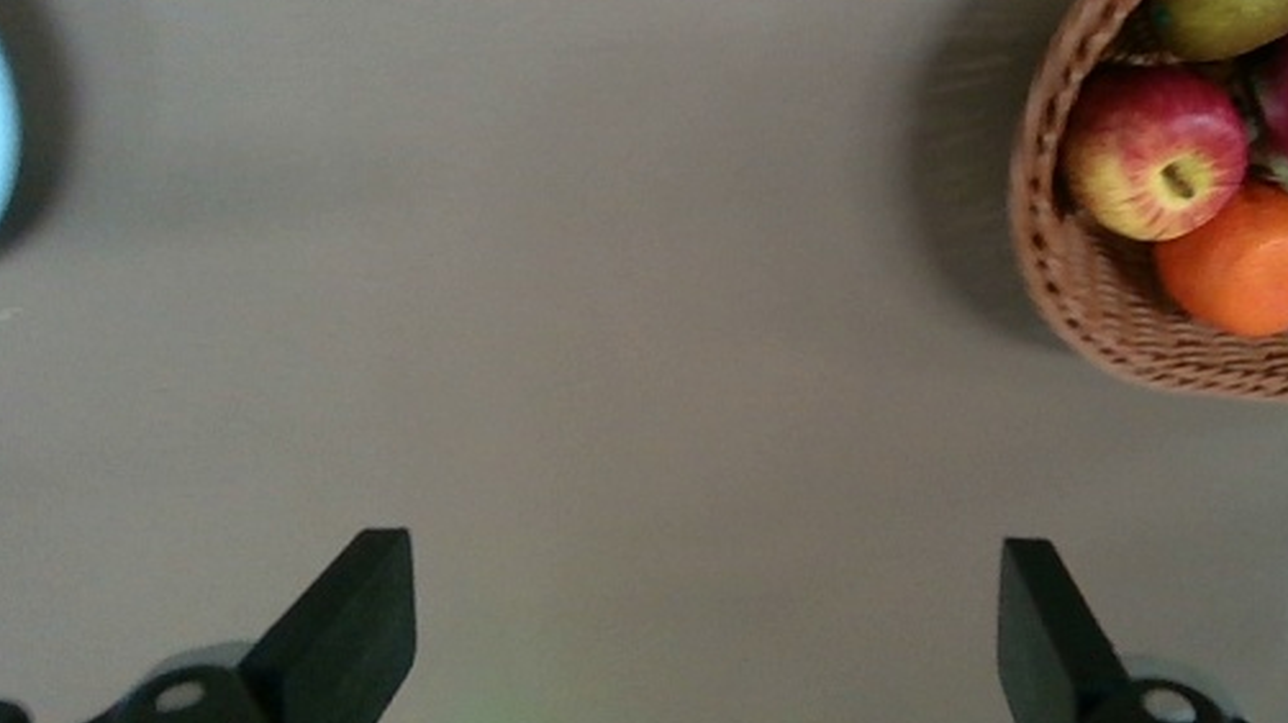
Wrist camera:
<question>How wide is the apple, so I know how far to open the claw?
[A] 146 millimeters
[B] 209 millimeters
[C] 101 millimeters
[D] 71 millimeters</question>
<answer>D</answer>
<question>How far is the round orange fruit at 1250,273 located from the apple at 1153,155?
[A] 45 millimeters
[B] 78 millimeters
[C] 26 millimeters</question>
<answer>B</answer>
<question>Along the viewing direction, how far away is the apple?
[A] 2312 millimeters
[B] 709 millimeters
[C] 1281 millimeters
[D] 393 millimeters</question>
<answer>D</answer>
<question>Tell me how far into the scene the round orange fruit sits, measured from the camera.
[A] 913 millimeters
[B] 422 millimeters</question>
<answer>B</answer>
